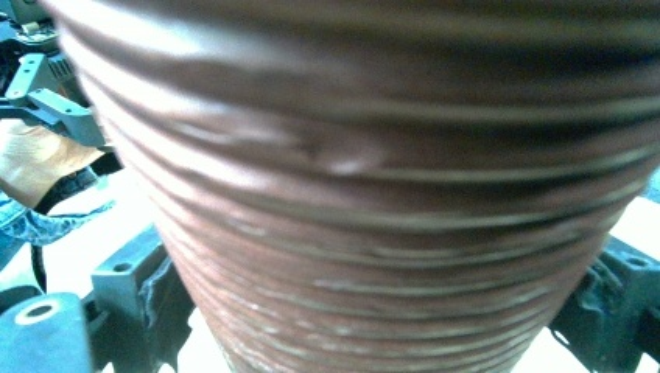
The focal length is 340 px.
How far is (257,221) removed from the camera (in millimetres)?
44

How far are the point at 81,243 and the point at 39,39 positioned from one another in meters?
0.341

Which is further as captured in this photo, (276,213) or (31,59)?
(31,59)

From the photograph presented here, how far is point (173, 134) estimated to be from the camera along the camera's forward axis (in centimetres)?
4.1

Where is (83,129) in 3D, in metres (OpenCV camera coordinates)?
(-0.141, -0.032, 0.192)

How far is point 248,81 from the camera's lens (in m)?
0.035

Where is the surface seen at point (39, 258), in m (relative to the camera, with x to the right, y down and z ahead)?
(-0.394, 0.099, 0.456)

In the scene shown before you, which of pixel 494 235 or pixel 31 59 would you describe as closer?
pixel 494 235

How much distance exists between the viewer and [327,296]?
4.9cm

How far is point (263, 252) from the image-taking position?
47 millimetres

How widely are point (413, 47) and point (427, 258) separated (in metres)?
0.026

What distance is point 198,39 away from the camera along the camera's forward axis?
34mm

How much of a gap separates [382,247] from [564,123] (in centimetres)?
2.5

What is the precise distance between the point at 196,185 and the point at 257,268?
14 mm

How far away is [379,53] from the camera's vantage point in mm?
33

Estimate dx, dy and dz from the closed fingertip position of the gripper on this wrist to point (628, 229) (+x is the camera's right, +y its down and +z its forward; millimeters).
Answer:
(305, 39, 241)

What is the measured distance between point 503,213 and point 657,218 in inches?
17.96

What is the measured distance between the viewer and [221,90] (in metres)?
0.036

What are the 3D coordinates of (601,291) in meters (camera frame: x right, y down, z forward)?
(0.053, 0.020, 0.065)

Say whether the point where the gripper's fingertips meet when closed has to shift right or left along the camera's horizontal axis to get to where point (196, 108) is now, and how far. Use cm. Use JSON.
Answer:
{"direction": "left", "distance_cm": 2.4}

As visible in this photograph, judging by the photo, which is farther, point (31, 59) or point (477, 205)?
point (31, 59)

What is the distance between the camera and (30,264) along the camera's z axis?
0.451 meters

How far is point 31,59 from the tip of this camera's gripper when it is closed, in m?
0.231

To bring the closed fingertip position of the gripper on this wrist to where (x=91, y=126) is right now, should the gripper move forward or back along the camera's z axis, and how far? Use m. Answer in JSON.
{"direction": "forward", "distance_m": 0.080}

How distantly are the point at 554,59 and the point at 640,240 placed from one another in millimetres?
430
